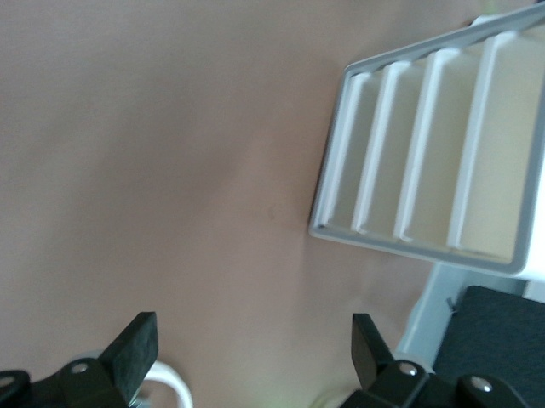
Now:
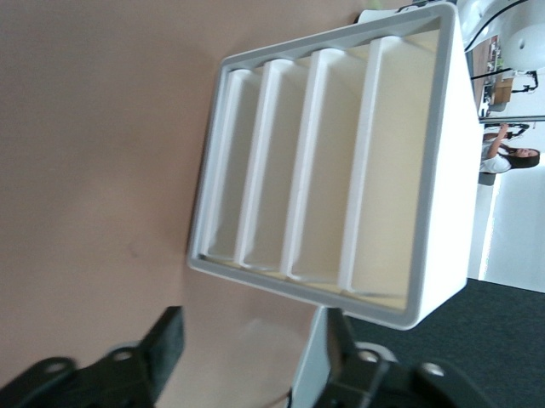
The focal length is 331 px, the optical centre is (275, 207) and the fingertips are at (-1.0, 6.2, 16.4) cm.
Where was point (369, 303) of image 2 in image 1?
[476, 257]
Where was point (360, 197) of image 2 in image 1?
[470, 172]
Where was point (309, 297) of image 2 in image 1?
[420, 253]
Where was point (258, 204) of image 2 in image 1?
[373, 183]
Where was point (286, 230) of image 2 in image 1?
[400, 200]
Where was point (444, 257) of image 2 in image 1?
out of view
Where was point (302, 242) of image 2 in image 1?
[414, 211]
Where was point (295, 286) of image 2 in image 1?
[407, 245]
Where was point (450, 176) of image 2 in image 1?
out of view
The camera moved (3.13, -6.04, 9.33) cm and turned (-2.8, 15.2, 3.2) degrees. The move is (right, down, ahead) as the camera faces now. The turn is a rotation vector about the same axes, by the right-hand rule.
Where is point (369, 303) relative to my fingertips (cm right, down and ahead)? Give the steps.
In image 1: (476, 257)
Lens distortion: small
With the camera's turn undone = (476, 257) rotated by (2.8, -15.2, -3.2) degrees = (371, 228)
Parallax in y = 228 - 303 = -75 px
Pixels from centre = 228 - 207 = 21 px
Depth = (focal length * move down - pixels from centre * move ahead) / parallax = (331 * (-6.04) - 21 * 9.33) / (-75) = (-1999.24 - 195.93) / (-75) = -2195.17 / (-75) = 29.3 cm
Right of the camera = (x - centre x) * depth / focal length = (369 - 275) * 29.3 / 331 = 8.3 cm
Down from the camera = (y - centre y) * depth / focal length = (303 - 207) * 29.3 / 331 = 8.5 cm
Offset = (right, down, depth) - fingertips = (8.3, 8.5, 29.3) - (-1.0, 6.2, 16.4) = (9.3, 2.3, 12.9) cm
Between the fingers? no
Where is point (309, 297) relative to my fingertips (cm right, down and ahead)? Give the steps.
In image 1: (420, 253)
Lens distortion: small
With the camera's turn undone = (420, 253) rotated by (2.8, -15.2, -3.2) degrees = (325, 229)
Parallax in y = 229 - 297 = -68 px
Pixels from centre = 229 - 207 = 22 px
Depth = (focal length * move down - pixels from centre * move ahead) / parallax = (331 * (-6.04) - 22 * 9.33) / (-68) = (-1999.24 - 205.26) / (-68) = -2204.5 / (-68) = 32.4 cm
Right of the camera = (x - centre x) * depth / focal length = (309 - 275) * 32.4 / 331 = 3.3 cm
Down from the camera = (y - centre y) * depth / focal length = (297 - 207) * 32.4 / 331 = 8.8 cm
Offset = (right, down, depth) - fingertips = (3.3, 8.8, 32.4) - (-1.0, 6.2, 16.4) = (4.3, 2.6, 16.0) cm
Between the fingers? no
